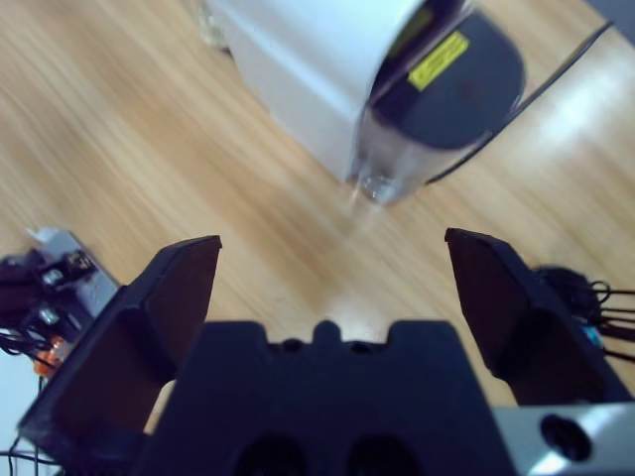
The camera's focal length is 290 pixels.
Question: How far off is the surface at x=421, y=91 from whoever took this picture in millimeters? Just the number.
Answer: 187

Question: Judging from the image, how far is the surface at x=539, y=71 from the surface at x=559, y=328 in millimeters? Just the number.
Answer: 441

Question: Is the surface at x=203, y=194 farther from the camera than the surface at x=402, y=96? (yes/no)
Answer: yes

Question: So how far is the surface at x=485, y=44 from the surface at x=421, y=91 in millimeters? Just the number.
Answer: 55

